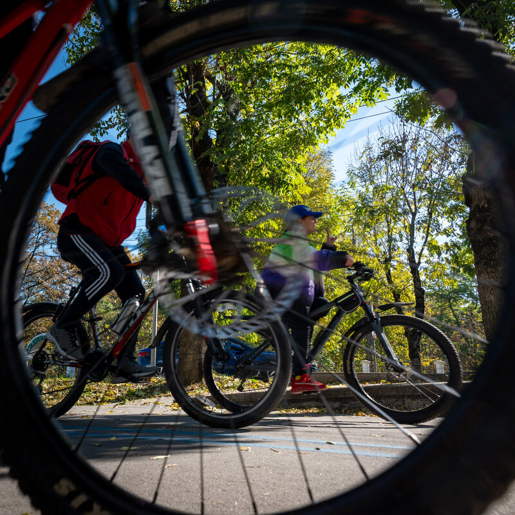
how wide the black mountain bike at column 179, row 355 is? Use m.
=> 0.695 m.
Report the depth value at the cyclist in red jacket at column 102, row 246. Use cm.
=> 335.1 cm.
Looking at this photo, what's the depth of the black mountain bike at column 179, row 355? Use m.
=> 3.298 m.
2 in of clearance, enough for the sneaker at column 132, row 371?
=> No.
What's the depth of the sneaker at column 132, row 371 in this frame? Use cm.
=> 339.2 cm.
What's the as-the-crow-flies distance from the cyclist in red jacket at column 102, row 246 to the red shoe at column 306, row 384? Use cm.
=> 192.5 cm.
